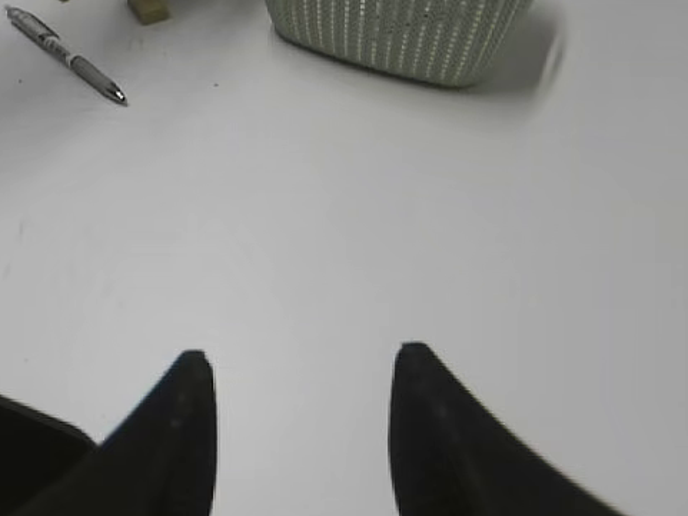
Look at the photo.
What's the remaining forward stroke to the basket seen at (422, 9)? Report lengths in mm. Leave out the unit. 392
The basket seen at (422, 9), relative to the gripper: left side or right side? right
